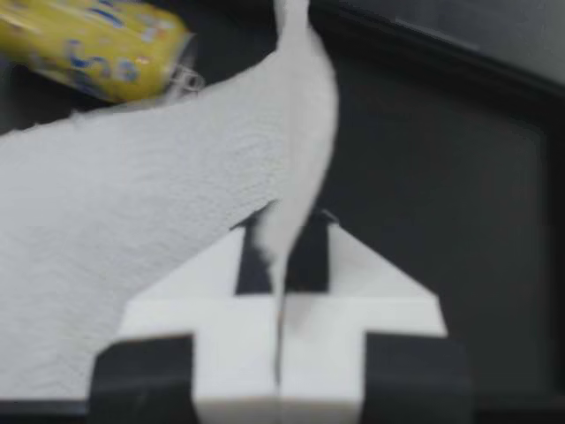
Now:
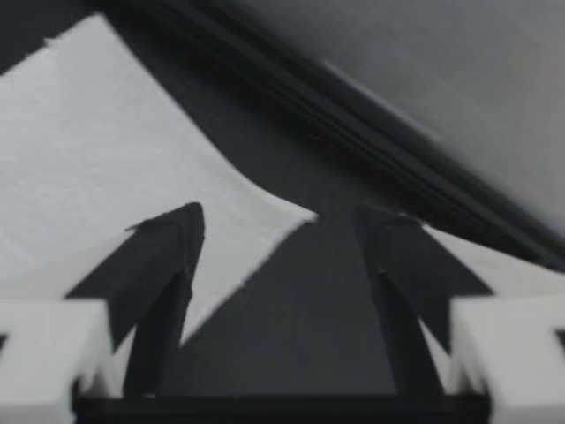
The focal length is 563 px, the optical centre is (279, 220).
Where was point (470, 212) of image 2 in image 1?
[520, 83]
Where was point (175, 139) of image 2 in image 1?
[323, 64]
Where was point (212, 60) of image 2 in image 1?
[329, 29]
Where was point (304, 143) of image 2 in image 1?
[398, 60]
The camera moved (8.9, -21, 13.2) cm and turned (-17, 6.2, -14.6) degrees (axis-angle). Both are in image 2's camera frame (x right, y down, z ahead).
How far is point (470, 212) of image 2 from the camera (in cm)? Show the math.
In image 1: (520, 83)
Lens distortion: small
Corrected for the turn = (520, 83) rotated by (17, -6.2, 14.6) degrees = (522, -35)
Shift in y = -35 - 212 = -247 px
Pixels from centre = -35 - 220 = -255 px
Depth = (focal length × move down - pixels from centre × move ahead) / shift = (563 × (-21) - (-255) × 13.2) / (-247) = (-11823 - (-3366)) / (-247) = -8457 / (-247) = 34.2 cm
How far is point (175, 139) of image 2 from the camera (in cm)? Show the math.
In image 1: (323, 64)
Lens distortion: small
Corrected for the turn = (323, 64) rotated by (17, -6.2, 14.6) degrees = (330, -123)
Shift in y = -123 - 139 = -262 px
Pixels from centre = -123 - 220 = -343 px
Depth = (focal length × move down - pixels from centre × move ahead) / shift = (563 × (-21) - (-343) × 13.2) / (-262) = (-11823 - (-4527.6)) / (-262) = -7295.4 / (-262) = 27.8 cm
